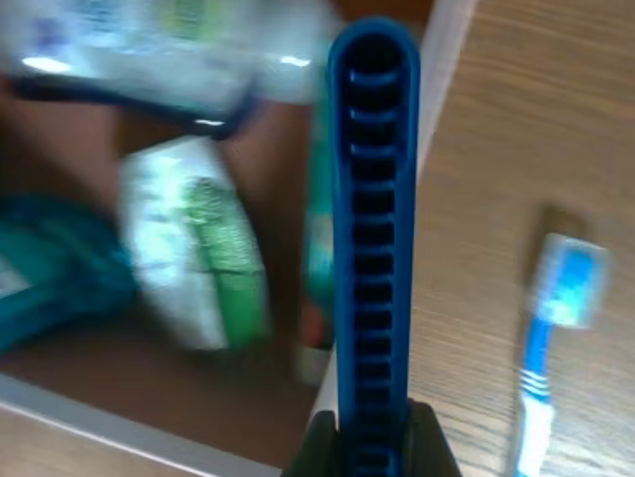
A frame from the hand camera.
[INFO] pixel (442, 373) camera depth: 0.248 m
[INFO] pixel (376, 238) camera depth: 0.071 m
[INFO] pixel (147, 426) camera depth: 0.184 m
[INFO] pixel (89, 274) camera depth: 0.230 m
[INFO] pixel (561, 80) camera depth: 0.217 m
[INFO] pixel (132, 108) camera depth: 0.217 m
